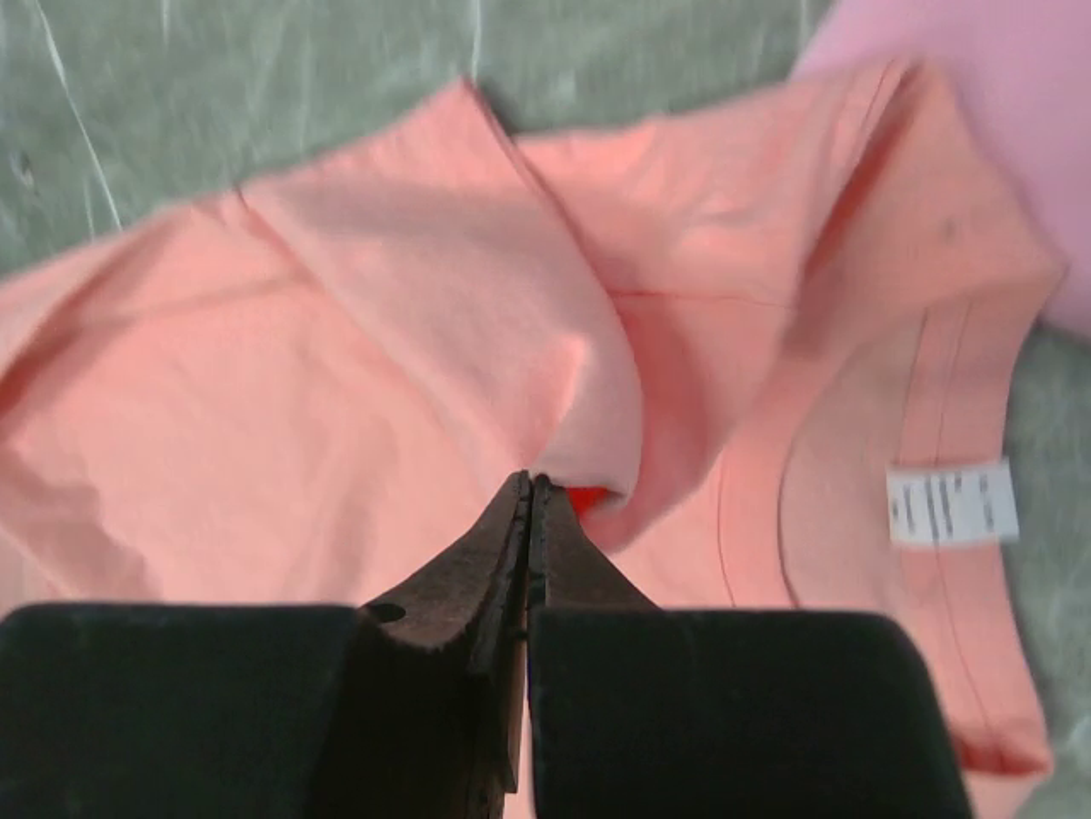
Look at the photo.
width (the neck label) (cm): 2.5
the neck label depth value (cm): 21.6
